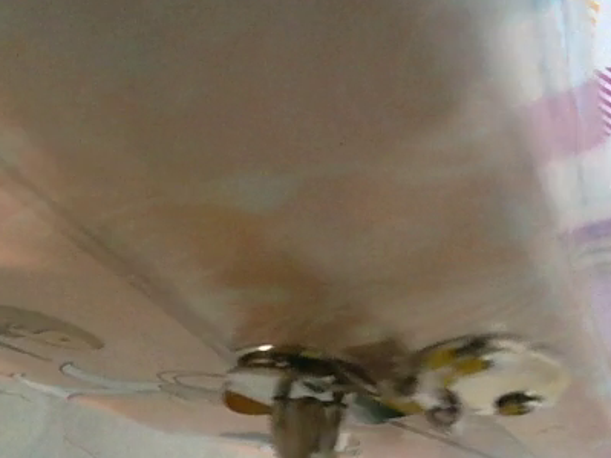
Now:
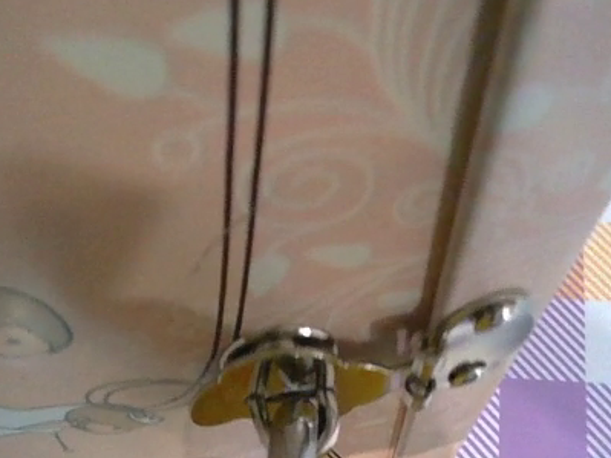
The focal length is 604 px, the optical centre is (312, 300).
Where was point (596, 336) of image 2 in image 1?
out of view
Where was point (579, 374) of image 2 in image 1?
out of view
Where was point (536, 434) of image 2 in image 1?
out of view
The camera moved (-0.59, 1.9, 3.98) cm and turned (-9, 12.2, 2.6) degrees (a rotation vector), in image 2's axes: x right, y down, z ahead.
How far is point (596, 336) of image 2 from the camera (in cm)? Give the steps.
Same point in image 1: out of view, so can't triangulate
Estimated depth ~ 63.4 cm
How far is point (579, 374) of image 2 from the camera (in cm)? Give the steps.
Same point in image 1: out of view, so can't triangulate
Estimated depth ~ 62.7 cm
